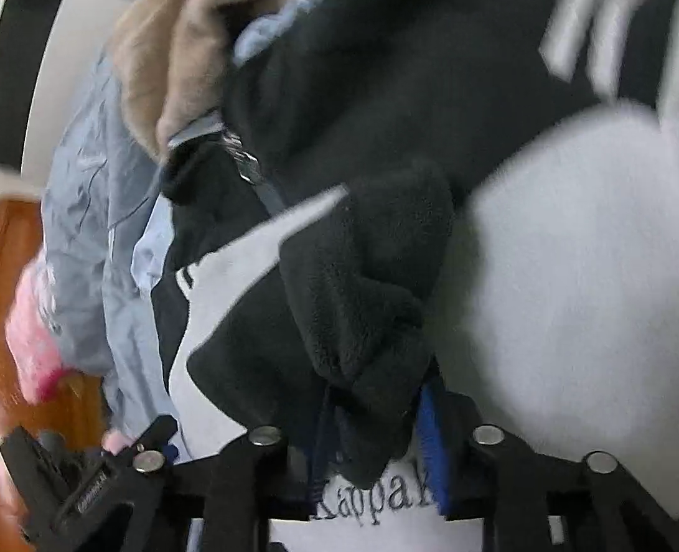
How far is the spot at (585, 184) from where the picture was taken? In cm, please. Leave out the unit.

9.5

Is the spot at (640, 322) nearer to the point the photo was taken from than the spot at (539, 6)?

Yes

Who is nearer to the camera, the spot at (132, 282) or the spot at (379, 258)?

spot at (379, 258)

If I'm looking through this camera, how far away is the spot at (347, 436)? In cm, please. Leave out the unit.

11.7

depth from camera for the spot at (150, 437)
In cm, please. Leave out the unit.

24.8

Based on this photo, what's the distance between the spot at (347, 436) and the spot at (585, 184)? In cm, please. Leave out the unit.

11.0

